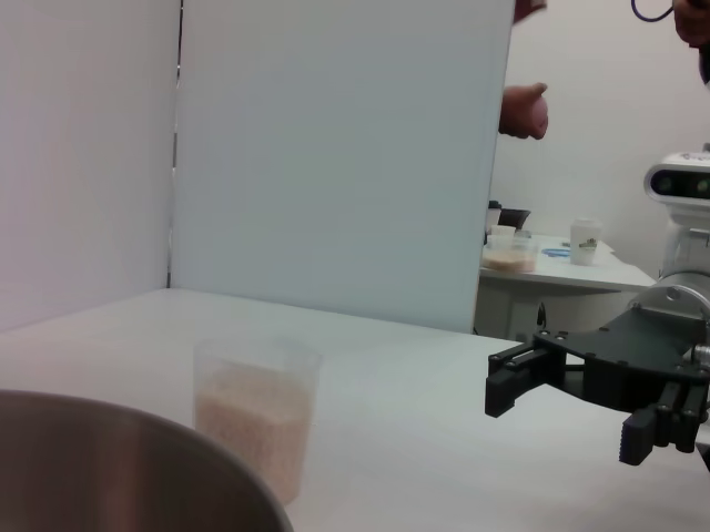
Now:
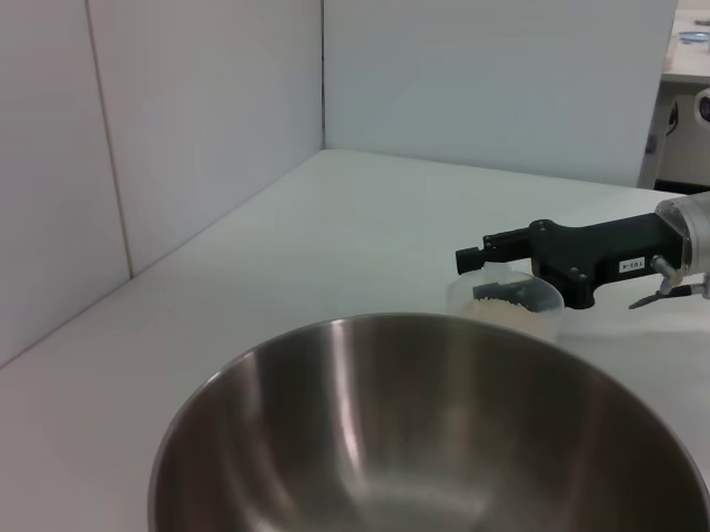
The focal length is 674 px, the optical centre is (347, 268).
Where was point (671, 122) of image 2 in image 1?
[540, 323]
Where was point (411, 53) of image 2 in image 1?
[255, 196]
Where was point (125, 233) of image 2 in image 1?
out of view
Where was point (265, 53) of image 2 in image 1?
[96, 172]
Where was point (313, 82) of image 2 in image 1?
[156, 217]
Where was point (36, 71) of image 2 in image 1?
out of view
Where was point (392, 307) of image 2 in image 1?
[166, 406]
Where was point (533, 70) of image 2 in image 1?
[367, 216]
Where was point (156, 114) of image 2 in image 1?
out of view
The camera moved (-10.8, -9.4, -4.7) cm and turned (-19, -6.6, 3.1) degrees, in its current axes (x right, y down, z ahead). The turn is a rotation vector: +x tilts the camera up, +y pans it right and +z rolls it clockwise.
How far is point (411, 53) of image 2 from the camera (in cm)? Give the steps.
Same point in image 1: (255, 196)
Lens distortion: small
With the camera's turn undone = (255, 196) rotated by (19, 6.6, -3.1) degrees = (318, -42)
Parallax in y = -42 − 53 = -95 px
Pixels from centre = -42 − 268 = -310 px
Depth = (focal length × move down − pixels from centre × move ahead) ÷ parallax = (674 × (-9.4) − (-310) × (-4.7)) ÷ (-95) = (-6335.6 − 1457) ÷ (-95) = -7792.6 ÷ (-95) = 82.0 cm
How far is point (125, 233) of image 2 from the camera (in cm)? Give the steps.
Same point in image 1: out of view, so can't triangulate
Depth ≈ 57.3 cm
